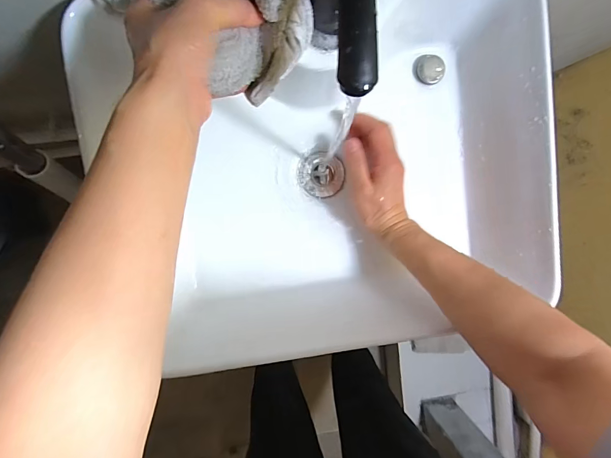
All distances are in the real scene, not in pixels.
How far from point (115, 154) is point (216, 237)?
25.9cm

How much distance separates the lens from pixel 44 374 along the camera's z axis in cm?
15.8

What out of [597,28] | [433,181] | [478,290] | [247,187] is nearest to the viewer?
[478,290]

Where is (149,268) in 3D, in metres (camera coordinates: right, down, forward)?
(-0.084, 0.021, 0.198)

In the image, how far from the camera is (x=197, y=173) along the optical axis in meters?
0.43

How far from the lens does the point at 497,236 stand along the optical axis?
0.44 m

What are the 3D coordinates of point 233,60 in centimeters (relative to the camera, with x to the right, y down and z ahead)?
(-5.5, -12.8, 27.4)

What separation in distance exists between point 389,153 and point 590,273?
0.66 meters

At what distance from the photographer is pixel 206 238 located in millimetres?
451

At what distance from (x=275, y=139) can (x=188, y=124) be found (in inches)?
8.93

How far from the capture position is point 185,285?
0.44 m

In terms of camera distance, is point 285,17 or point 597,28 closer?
point 285,17

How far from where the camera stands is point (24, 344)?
16.2 centimetres

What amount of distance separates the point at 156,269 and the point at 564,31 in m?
0.94

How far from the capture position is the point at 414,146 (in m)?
0.52

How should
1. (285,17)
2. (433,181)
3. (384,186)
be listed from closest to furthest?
1. (285,17)
2. (384,186)
3. (433,181)

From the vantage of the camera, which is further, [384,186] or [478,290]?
[384,186]

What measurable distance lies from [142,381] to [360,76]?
0.22 meters

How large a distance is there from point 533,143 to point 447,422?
871mm

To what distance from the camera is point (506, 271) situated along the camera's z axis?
434 millimetres

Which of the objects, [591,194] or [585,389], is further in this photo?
[591,194]

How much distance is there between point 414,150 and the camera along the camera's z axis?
51.8 cm

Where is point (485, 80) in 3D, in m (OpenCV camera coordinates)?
(0.211, -0.174, 0.419)
